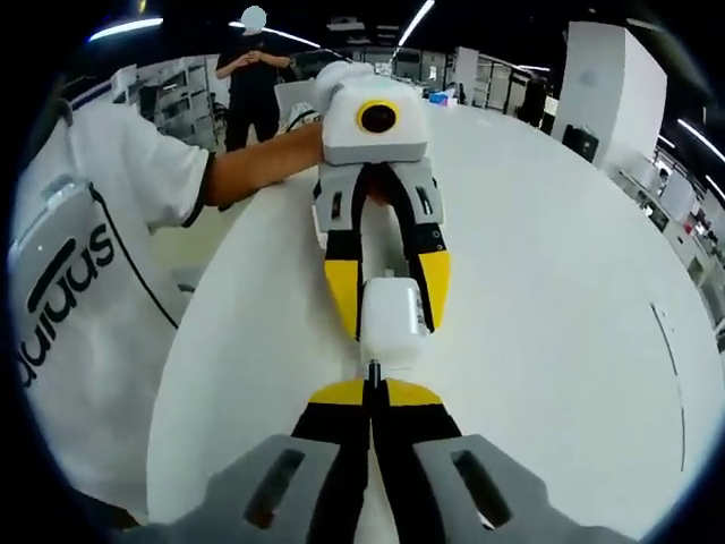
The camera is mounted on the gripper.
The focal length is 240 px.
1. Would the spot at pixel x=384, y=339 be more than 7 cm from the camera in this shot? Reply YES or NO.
YES
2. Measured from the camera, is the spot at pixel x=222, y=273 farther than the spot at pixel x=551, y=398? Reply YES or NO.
YES
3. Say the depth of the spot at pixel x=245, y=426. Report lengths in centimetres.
11.1
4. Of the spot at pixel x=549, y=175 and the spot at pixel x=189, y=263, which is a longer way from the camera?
spot at pixel x=189, y=263
